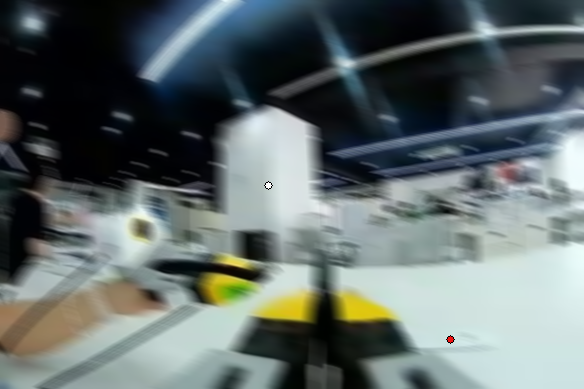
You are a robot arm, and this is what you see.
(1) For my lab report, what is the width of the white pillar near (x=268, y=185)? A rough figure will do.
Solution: Approximately 5 feet.
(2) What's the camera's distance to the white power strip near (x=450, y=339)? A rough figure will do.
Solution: Approximately 1 foot.
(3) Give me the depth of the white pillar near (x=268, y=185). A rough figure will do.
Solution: Approximately 10 feet.
